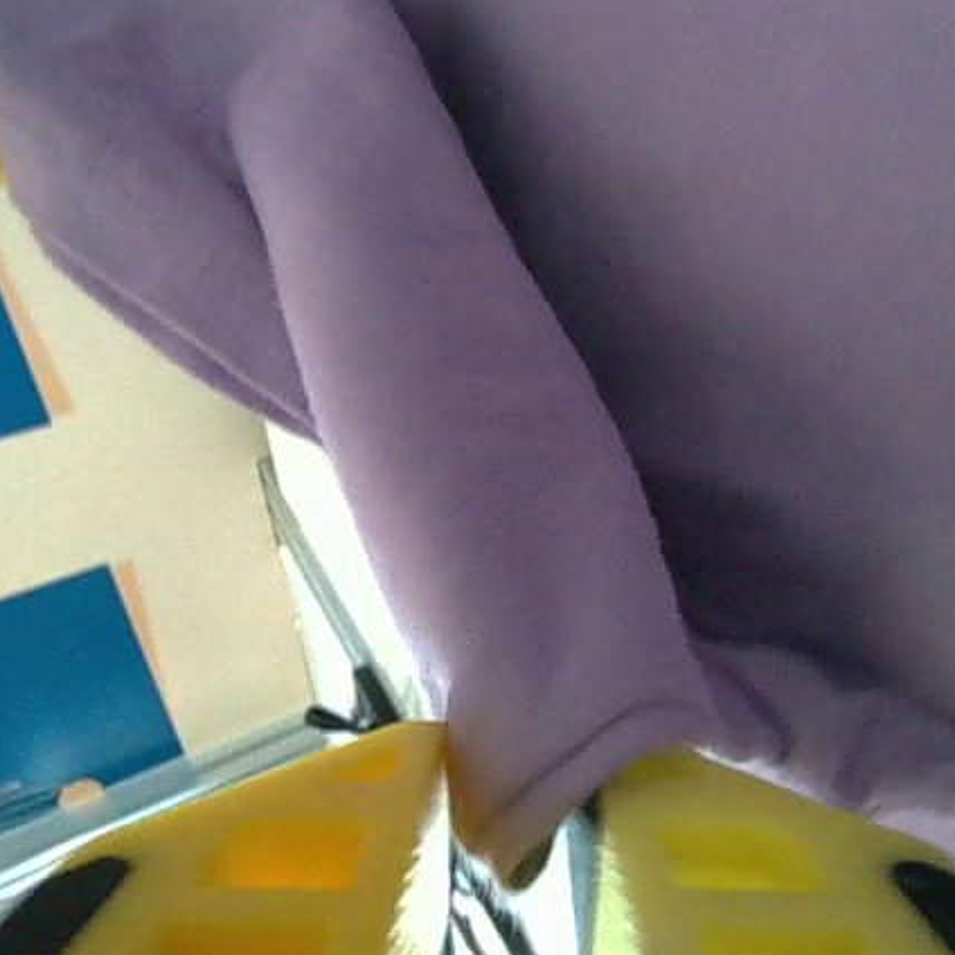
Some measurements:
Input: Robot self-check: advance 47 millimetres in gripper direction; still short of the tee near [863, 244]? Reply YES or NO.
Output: NO
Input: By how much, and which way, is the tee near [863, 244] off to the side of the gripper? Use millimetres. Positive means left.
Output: -41
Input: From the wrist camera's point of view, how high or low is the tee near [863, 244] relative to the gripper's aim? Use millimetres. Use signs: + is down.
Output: -47
